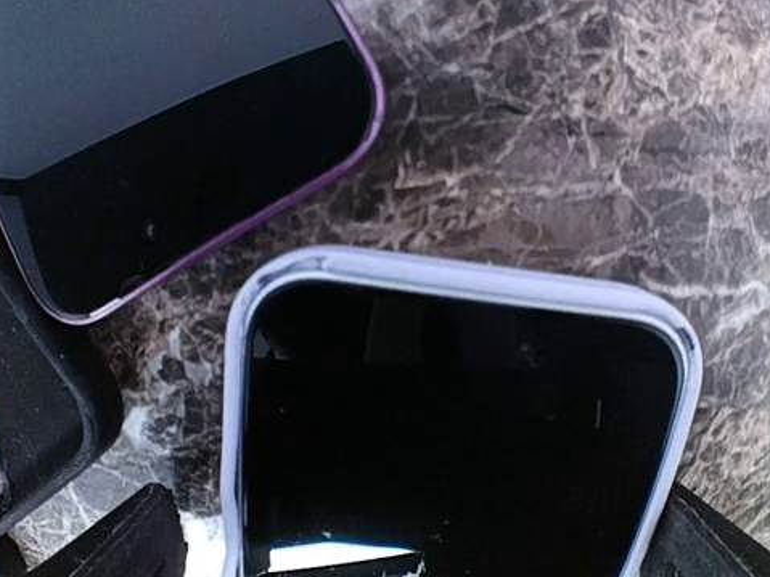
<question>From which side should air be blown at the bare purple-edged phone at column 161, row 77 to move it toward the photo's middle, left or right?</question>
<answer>left</answer>
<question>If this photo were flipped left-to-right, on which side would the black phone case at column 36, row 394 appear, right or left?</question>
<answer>right</answer>
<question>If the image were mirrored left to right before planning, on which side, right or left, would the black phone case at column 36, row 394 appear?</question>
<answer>right</answer>
